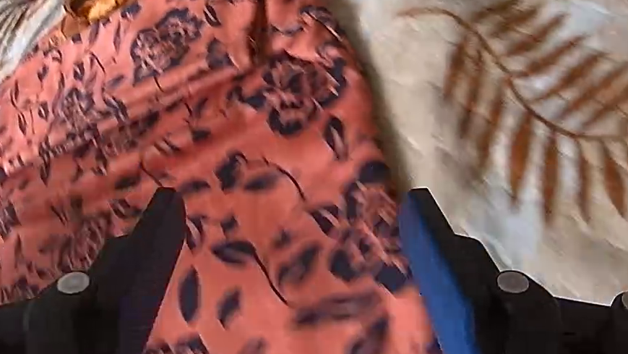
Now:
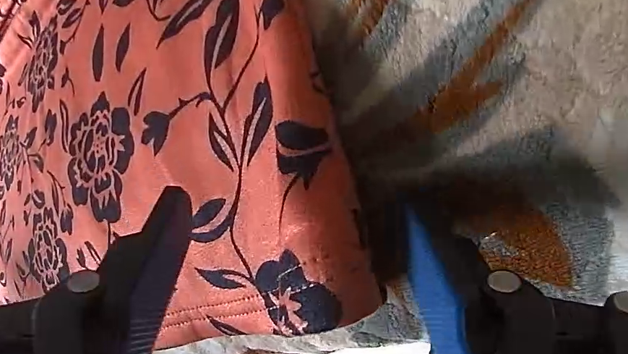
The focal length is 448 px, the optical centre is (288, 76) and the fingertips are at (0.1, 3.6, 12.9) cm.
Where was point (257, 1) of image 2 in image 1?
[419, 338]
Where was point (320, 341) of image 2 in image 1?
out of view
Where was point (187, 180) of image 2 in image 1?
out of view
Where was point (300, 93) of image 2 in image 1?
out of view
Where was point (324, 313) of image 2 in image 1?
out of view
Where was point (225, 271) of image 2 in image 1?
out of view
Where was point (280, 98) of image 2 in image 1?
out of view
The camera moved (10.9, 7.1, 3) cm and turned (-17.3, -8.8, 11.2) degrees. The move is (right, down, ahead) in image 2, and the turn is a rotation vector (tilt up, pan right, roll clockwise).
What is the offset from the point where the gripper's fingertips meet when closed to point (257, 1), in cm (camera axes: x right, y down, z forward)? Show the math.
In image 1: (419, 338)
Lens distortion: too large to triangulate
Depth: about 14.8 cm
Right of the camera = (x - centre x) * depth / focal length = (257 - 288) * 14.8 / 448 = -1.0 cm
Down from the camera = (y - centre y) * depth / focal length = (1 - 76) * 14.8 / 448 = -2.5 cm
From the fingertips = (right, down, depth) - fingertips = (-1.0, -2.5, 14.8) - (0.1, 3.6, 12.9) = (-1.1, -6.1, 1.9) cm
If I closed now, would that point be between the fingertips? no
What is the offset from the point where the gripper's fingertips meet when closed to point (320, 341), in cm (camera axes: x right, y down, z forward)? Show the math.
In image 1: out of view, so can't triangulate
Depth: about 14.5 cm
Right of the camera: about 1.2 cm
Down from the camera: about 9.8 cm
From the fingertips = (right, down, depth) - fingertips = (1.2, 9.8, 14.5) - (0.1, 3.6, 12.9) = (1.1, 6.2, 1.6) cm
If I closed now, would that point be between the fingertips? no
